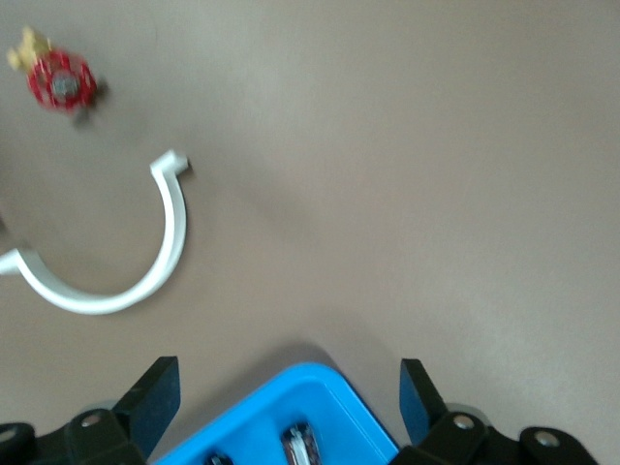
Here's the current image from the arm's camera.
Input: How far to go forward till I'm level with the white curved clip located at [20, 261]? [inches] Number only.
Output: 6.8
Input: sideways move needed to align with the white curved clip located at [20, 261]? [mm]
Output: 253 to the left
